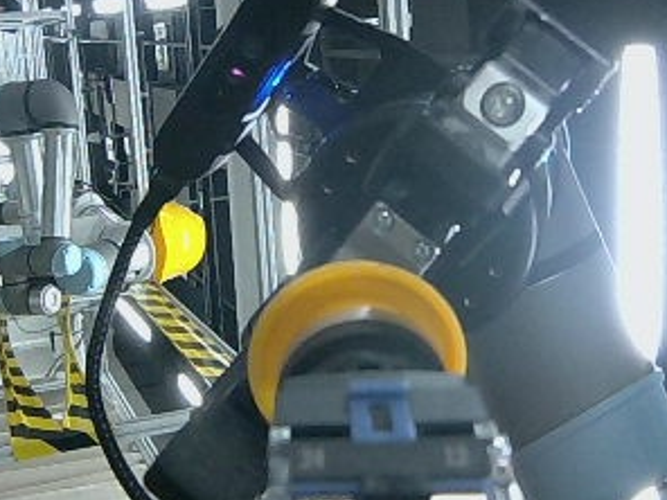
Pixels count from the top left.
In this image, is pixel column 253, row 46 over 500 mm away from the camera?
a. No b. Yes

a.

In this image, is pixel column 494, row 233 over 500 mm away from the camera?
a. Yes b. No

b.

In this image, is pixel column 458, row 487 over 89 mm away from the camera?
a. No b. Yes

b.

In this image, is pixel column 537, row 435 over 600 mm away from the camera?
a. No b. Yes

a.

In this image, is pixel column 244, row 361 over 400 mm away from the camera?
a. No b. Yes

a.

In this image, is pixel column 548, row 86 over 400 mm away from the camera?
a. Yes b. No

b.

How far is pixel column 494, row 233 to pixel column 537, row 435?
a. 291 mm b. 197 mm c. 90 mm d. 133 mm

b.

